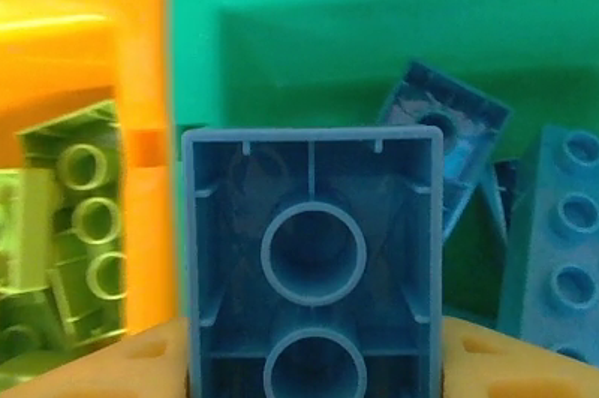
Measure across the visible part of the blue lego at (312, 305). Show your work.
Real span ≈ 3.0 cm
Edge pixels: (190, 305), (441, 305)
Apparent span = 441 − 190 = 251 px
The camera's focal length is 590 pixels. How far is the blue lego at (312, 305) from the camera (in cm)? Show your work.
Depth = focal length × real span / apparent span = 590 × 3.0 / 251 = 7.1 cm
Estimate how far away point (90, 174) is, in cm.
16.8
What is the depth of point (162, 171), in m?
0.11
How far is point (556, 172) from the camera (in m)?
0.13
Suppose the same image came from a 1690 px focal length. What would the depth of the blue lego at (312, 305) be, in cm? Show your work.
Depth = focal length × real span / apparent span = 1690 × 3.0 / 251 = 20.2 cm
